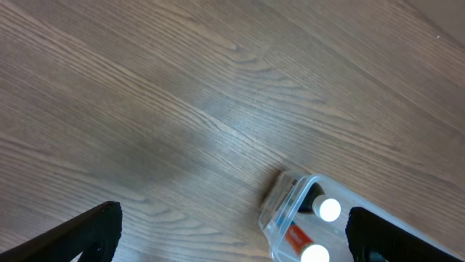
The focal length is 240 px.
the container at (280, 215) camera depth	0.338 m
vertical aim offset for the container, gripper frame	down 0.185 m
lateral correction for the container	right
